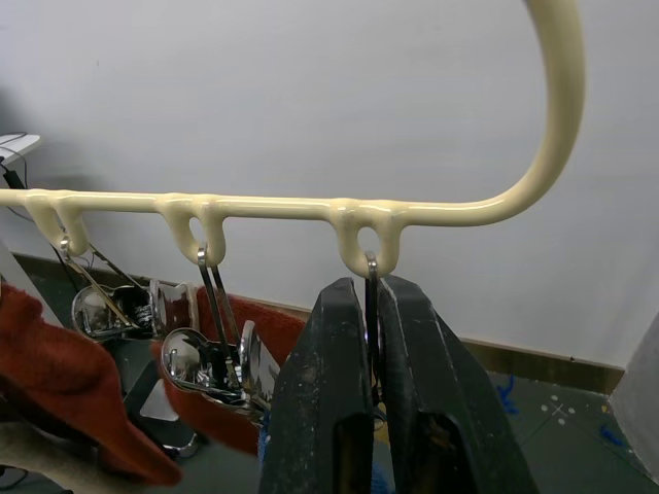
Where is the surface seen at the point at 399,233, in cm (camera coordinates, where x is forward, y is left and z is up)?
(9.7, -1.6, 0.3)

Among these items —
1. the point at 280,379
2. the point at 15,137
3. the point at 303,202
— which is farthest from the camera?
the point at 15,137

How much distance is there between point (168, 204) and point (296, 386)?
0.224 ft

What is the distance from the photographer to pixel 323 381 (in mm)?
64

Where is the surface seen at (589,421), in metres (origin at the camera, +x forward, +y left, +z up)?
(0.879, -0.568, -0.389)

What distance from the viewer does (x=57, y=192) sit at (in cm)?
11.7

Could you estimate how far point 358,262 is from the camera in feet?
0.324

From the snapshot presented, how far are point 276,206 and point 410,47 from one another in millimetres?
647

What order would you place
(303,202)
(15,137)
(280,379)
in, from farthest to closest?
(15,137)
(303,202)
(280,379)

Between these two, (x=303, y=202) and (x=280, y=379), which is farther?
(x=303, y=202)

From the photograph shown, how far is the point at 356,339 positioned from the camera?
0.238 feet

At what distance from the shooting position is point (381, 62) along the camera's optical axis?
0.671 meters

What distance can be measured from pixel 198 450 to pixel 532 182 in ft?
3.318

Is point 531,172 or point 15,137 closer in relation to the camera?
point 531,172

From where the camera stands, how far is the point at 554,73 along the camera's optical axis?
7.4 centimetres

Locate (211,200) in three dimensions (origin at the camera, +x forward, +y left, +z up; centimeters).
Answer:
(10.8, 3.3, 1.2)

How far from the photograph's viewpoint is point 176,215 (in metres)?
0.110

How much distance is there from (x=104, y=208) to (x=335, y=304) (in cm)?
8.4

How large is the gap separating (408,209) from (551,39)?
4.3cm

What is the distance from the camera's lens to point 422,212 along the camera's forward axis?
0.298 feet

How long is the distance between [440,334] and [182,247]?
76mm

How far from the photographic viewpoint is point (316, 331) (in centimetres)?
7.5
